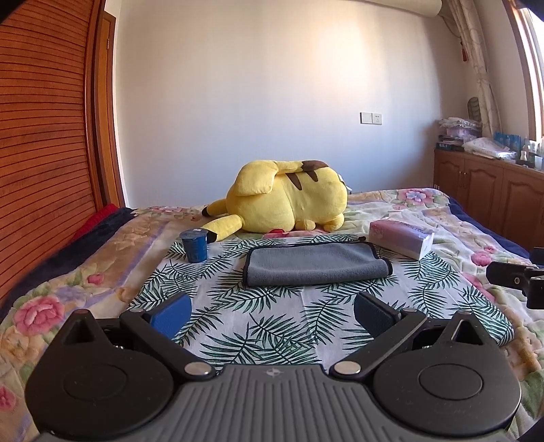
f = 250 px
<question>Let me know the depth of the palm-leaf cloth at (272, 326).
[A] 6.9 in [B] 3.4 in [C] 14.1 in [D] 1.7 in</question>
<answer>C</answer>
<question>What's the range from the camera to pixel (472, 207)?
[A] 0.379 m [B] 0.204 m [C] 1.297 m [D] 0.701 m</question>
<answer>C</answer>
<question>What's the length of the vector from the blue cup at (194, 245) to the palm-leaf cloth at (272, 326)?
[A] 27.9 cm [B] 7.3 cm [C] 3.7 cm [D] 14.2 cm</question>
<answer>A</answer>
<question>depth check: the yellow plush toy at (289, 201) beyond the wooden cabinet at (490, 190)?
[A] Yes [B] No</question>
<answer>B</answer>
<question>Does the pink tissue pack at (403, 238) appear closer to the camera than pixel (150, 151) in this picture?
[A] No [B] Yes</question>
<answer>B</answer>
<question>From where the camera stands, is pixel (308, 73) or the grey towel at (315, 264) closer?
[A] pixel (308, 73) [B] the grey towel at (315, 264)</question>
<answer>B</answer>
